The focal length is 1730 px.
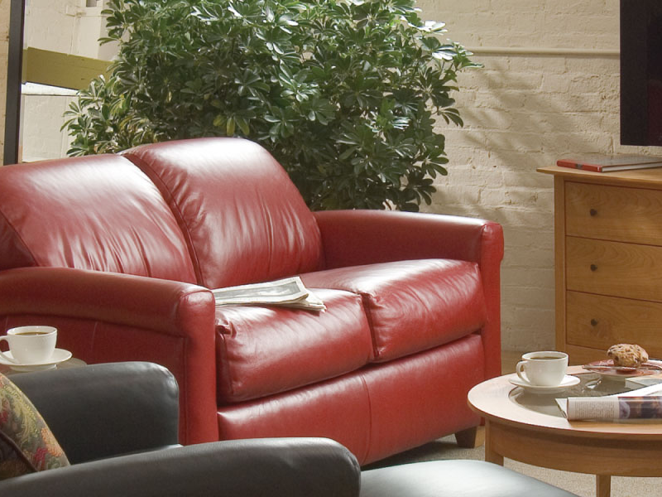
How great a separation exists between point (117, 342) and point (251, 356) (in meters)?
0.27

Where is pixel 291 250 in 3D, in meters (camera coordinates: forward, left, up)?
(4.40, 0.10, -0.01)

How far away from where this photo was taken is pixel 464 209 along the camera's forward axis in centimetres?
562

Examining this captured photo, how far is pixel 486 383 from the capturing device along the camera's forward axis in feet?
10.5

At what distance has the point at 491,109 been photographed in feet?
18.1

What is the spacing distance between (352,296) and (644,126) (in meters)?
1.57

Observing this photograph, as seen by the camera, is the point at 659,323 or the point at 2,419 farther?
the point at 659,323

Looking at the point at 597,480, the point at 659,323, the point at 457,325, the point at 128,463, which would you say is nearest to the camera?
the point at 128,463

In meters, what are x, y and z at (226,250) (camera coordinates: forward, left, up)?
(4.20, 0.25, 0.00)

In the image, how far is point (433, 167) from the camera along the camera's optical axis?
5093 mm

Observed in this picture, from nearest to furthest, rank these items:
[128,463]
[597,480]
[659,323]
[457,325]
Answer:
[128,463] < [597,480] < [457,325] < [659,323]

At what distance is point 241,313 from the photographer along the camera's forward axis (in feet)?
11.8

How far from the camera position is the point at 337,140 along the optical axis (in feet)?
16.1

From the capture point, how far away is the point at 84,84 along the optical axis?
5.57 m

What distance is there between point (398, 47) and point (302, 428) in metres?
1.63

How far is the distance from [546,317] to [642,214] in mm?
838

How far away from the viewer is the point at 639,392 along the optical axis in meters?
3.02

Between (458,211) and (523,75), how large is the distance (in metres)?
0.51

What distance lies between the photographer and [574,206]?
4.95m

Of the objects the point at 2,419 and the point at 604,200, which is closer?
the point at 2,419

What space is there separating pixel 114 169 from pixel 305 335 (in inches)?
31.3

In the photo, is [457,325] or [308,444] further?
[457,325]

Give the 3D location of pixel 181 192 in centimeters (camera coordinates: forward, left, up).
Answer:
(420, 36, 13)
